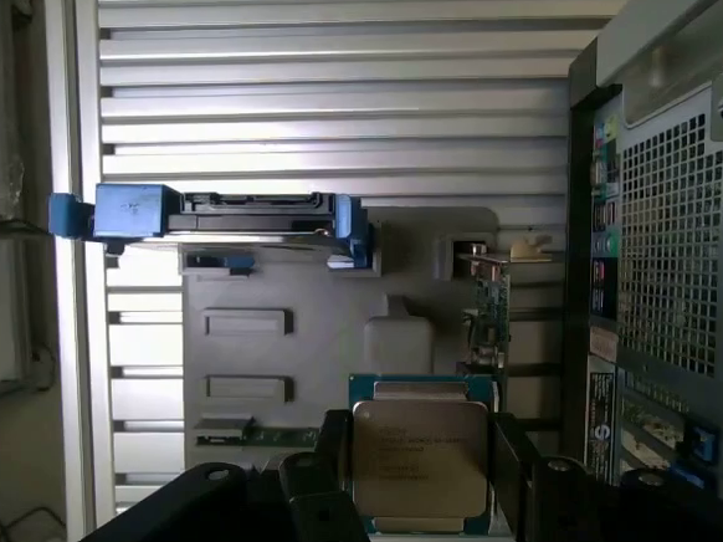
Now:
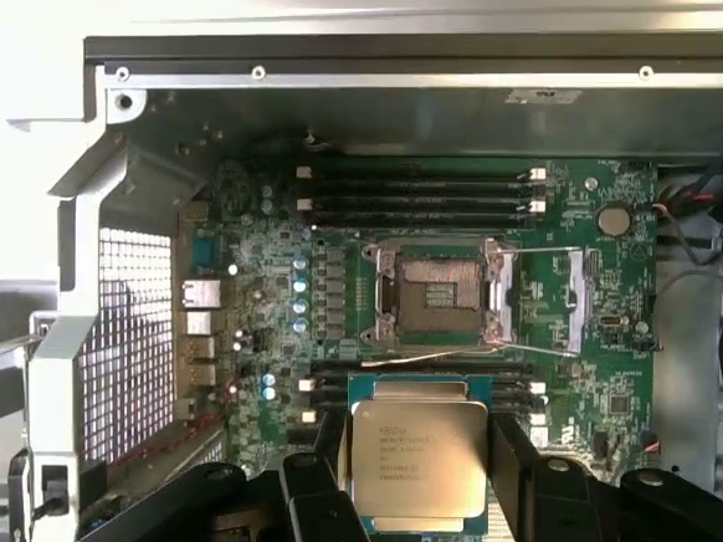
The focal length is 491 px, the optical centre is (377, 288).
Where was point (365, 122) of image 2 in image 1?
out of view
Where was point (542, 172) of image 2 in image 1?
out of view
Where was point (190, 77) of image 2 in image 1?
out of view
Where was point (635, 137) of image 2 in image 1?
out of view
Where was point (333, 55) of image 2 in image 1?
out of view
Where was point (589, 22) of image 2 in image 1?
out of view
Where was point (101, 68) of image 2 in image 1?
out of view
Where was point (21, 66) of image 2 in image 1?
out of view
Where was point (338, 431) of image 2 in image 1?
on the gripper
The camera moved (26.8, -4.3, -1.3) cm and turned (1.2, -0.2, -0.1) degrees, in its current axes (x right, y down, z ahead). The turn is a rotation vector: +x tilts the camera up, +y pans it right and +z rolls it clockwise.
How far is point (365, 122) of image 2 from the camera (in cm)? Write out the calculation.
Same point in image 1: out of view, so can't triangulate
Depth by eye ≈ 25.1 cm
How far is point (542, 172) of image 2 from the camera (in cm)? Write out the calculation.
Same point in image 1: out of view, so can't triangulate
Depth by eye ≈ 30.5 cm
